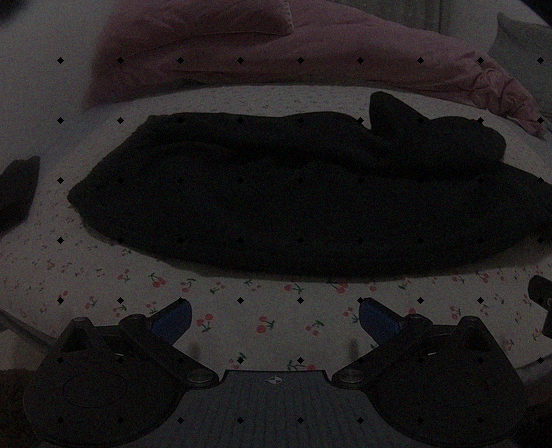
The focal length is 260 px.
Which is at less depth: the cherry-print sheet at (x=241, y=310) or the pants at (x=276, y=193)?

cherry-print sheet

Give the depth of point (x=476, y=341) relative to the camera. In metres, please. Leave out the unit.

0.068

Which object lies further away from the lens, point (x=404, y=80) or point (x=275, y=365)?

point (x=404, y=80)

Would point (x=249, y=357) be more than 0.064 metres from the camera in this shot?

Yes

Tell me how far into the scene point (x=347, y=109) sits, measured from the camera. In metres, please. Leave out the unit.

0.464

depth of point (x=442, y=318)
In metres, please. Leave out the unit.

0.166

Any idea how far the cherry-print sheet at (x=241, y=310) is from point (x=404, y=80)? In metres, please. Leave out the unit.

0.779

